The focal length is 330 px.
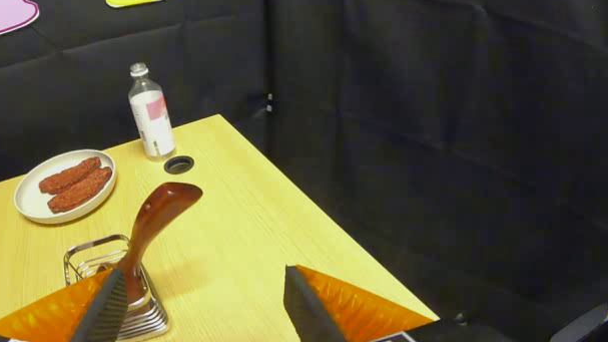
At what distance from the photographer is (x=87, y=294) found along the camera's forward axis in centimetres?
10.1

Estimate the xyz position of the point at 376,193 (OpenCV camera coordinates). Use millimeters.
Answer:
(200, 70, 863)

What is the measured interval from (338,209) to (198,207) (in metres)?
0.608

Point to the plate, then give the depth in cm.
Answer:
[65, 186], 43.8 cm

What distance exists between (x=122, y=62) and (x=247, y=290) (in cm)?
62.2

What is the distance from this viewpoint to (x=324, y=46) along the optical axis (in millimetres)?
754

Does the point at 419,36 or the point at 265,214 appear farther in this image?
the point at 419,36

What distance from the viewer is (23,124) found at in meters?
0.507

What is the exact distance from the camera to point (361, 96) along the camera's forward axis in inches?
29.91

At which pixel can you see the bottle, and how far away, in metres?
[151,111], 0.476 metres

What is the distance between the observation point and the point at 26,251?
0.327 metres

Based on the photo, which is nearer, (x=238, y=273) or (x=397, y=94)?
(x=238, y=273)

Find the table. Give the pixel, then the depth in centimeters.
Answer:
[249,326], 29.3 centimeters

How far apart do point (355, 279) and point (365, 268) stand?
2.0cm

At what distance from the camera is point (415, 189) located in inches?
30.43

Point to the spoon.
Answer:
(151,231)

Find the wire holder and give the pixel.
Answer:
(142,321)

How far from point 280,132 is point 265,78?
0.204 metres

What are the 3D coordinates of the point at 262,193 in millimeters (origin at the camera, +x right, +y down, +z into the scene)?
(-59, 37, 467)

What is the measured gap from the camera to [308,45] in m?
0.783

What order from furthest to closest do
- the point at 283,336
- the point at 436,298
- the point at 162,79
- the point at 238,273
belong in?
the point at 436,298 → the point at 162,79 → the point at 238,273 → the point at 283,336

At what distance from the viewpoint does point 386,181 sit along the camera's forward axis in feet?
2.698
